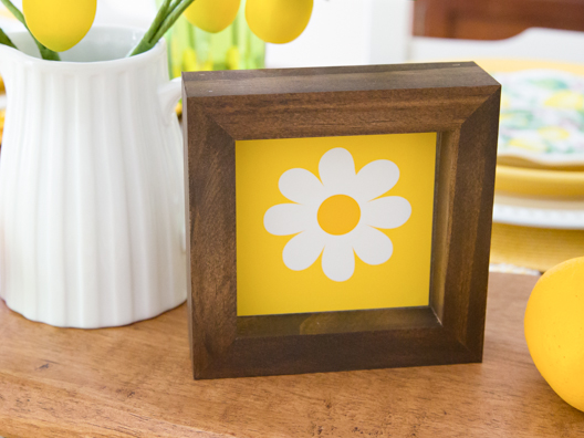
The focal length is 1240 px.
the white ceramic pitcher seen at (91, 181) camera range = 25.4 inches
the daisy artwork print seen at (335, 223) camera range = 24.9 inches
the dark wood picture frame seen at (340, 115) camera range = 23.4 inches
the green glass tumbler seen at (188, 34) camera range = 35.5 inches
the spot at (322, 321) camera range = 25.0 inches
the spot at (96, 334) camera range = 25.8 inches
